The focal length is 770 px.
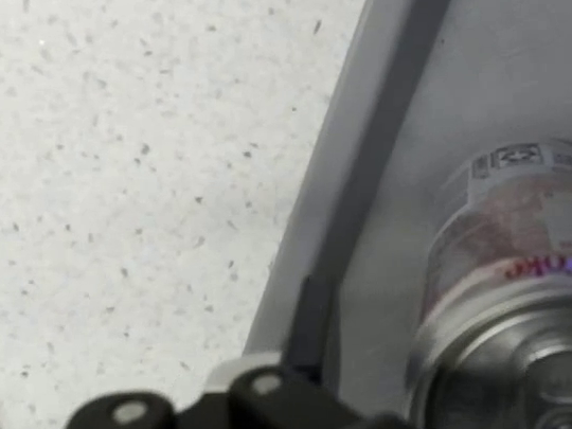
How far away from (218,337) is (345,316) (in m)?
0.044

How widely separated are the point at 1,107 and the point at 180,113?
0.055m

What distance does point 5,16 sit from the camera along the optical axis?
0.238 metres

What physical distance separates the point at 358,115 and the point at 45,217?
0.361 feet

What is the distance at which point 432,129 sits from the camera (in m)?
0.217

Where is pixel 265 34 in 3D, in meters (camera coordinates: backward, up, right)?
(-0.223, 0.051, -0.005)

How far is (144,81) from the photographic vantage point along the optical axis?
0.771ft

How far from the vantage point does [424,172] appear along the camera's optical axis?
221mm

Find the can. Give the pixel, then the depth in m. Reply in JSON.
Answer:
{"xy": [565, 300], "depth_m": 0.120}

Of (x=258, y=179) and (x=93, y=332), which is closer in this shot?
(x=258, y=179)

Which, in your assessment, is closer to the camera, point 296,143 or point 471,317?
point 471,317

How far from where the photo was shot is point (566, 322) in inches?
4.75

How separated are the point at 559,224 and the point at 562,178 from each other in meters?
0.033

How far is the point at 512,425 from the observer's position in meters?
0.129

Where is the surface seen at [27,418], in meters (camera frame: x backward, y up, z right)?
(-0.283, -0.071, -0.088)

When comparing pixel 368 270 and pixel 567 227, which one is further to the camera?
pixel 368 270

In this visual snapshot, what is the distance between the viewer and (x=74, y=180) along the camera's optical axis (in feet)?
0.820

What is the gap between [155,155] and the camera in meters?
0.242
